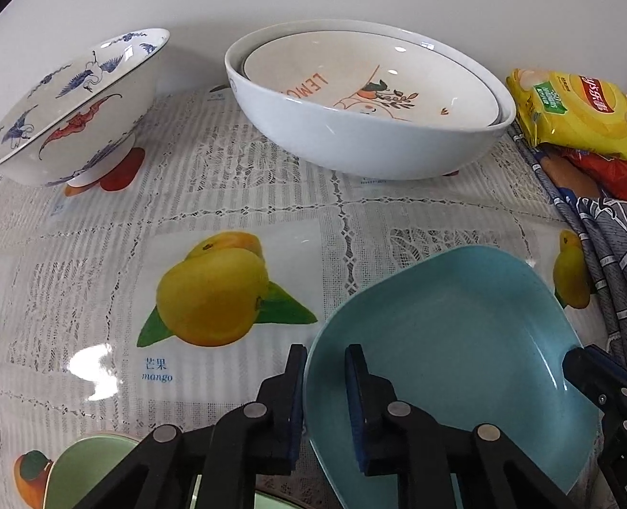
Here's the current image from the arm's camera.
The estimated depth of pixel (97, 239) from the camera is 0.156 meters.
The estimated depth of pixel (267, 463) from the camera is 0.061 meters.
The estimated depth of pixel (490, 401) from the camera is 0.115 meters.
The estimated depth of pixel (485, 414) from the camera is 0.112 meters.
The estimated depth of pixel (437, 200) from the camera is 0.178 meters.
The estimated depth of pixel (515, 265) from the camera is 0.130 meters.
